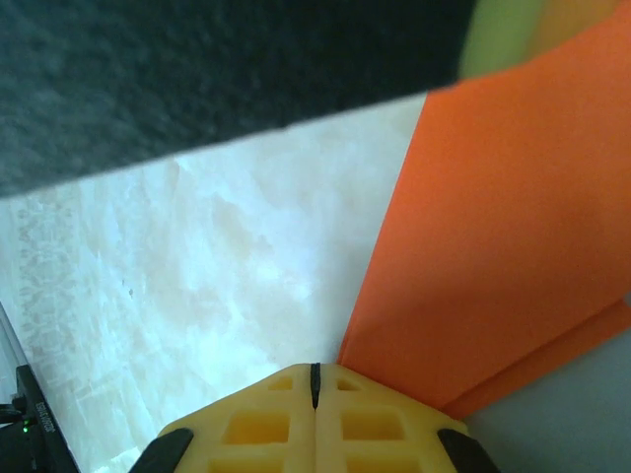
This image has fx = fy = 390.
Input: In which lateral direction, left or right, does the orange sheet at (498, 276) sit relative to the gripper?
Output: right
